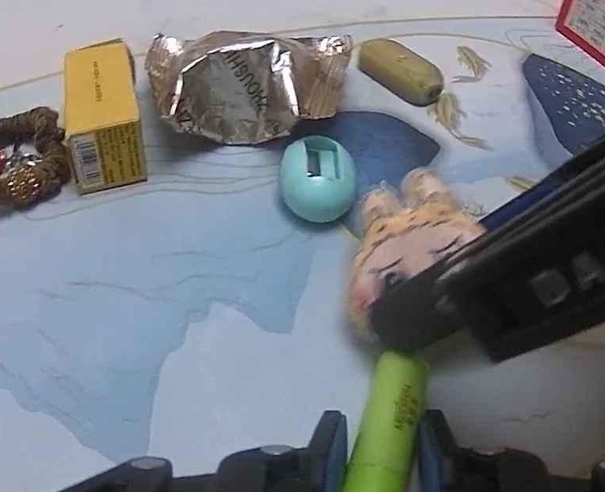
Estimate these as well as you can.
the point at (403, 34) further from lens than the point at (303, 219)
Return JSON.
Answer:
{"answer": true}
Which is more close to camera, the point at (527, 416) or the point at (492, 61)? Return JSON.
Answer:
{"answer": "point at (527, 416)"}
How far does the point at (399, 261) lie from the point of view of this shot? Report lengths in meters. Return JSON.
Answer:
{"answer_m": 0.18}
